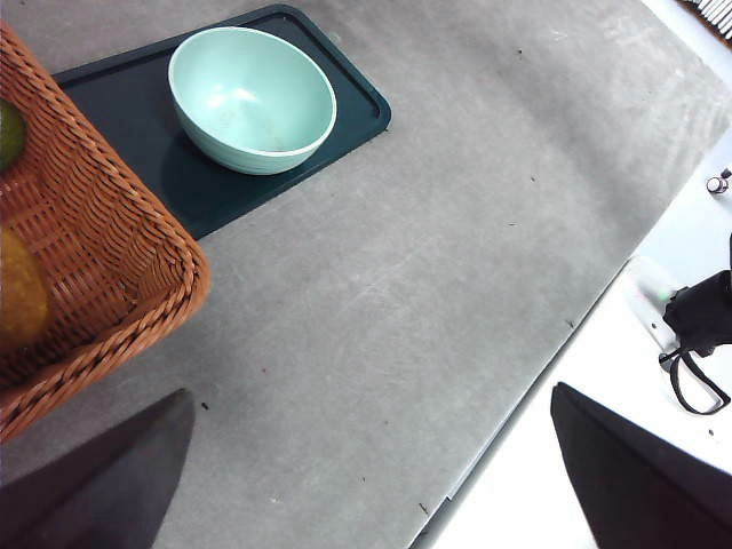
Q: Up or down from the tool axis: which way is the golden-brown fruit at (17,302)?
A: down
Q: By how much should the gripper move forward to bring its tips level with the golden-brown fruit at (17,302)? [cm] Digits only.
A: 14.1
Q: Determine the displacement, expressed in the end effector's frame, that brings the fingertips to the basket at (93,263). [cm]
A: 18.1 to the left; 3.9 down; 21.1 forward
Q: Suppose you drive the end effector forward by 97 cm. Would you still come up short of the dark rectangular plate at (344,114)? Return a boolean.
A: False
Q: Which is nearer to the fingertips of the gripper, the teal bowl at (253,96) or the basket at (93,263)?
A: basket
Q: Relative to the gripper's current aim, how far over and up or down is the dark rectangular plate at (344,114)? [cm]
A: 2.9 to the left; 4.2 up
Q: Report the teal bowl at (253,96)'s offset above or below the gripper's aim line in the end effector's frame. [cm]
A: 5.9 up
